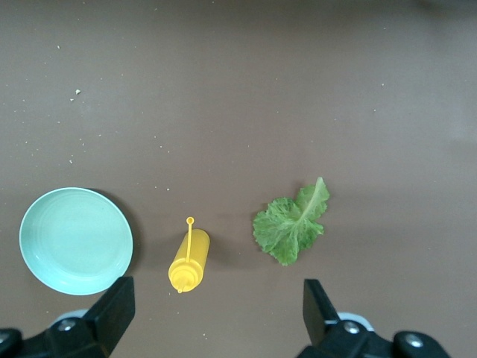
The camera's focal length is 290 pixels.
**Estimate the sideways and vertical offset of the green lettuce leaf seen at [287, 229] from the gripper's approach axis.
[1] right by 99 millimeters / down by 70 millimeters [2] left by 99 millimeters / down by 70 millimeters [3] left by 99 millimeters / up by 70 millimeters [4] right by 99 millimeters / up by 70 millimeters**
1

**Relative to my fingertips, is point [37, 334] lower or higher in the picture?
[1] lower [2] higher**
1

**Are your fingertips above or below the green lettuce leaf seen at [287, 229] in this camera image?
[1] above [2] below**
2

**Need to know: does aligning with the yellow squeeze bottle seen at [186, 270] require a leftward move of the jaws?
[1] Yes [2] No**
1

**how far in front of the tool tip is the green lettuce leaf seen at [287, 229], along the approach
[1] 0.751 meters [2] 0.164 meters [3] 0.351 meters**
3

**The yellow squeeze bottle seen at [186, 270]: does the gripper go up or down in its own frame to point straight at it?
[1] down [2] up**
1

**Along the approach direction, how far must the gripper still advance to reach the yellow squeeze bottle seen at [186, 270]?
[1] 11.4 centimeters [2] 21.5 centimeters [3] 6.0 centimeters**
2

